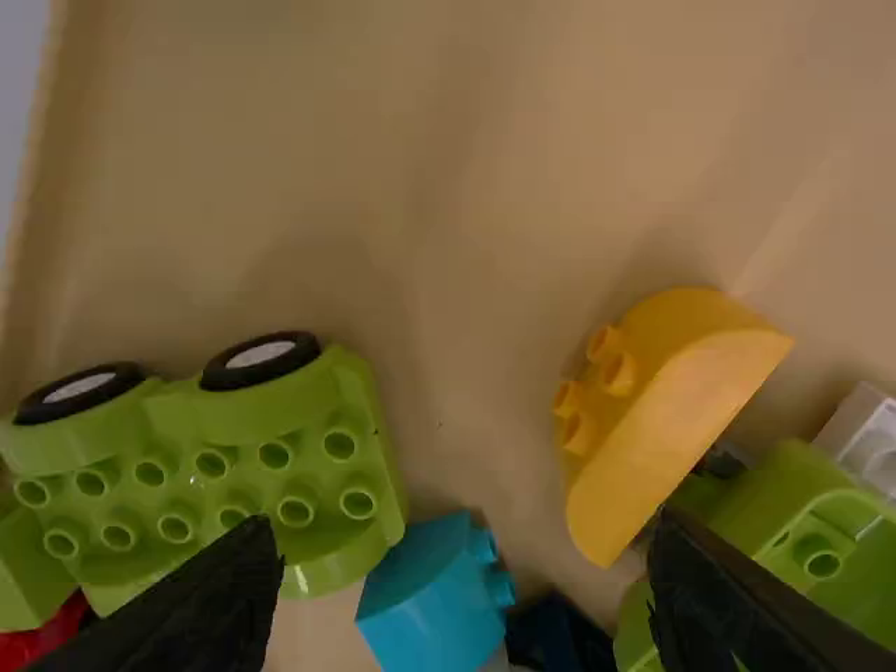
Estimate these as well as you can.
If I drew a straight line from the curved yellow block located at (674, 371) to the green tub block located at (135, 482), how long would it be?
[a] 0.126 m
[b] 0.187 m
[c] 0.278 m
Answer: [a]
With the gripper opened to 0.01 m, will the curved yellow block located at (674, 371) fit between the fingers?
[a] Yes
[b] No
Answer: [b]
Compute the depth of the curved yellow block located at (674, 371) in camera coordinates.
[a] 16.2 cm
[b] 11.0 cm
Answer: [b]
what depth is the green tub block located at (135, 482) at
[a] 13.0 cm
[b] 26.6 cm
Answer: [a]
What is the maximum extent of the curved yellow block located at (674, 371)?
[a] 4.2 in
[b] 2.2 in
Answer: [b]
